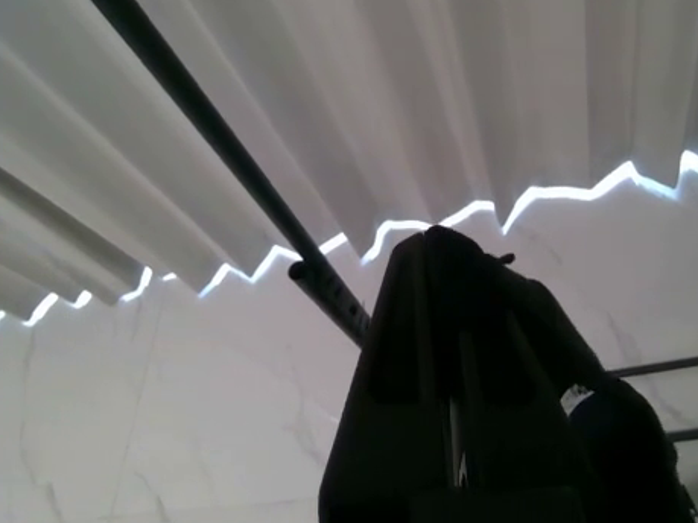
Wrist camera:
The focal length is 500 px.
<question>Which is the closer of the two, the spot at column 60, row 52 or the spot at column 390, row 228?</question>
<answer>the spot at column 60, row 52</answer>
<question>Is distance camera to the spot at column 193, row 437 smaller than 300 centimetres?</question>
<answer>yes</answer>
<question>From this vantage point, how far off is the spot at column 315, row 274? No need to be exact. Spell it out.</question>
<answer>fifty-three centimetres</answer>
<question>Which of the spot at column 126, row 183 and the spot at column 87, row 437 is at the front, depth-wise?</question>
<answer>the spot at column 126, row 183</answer>
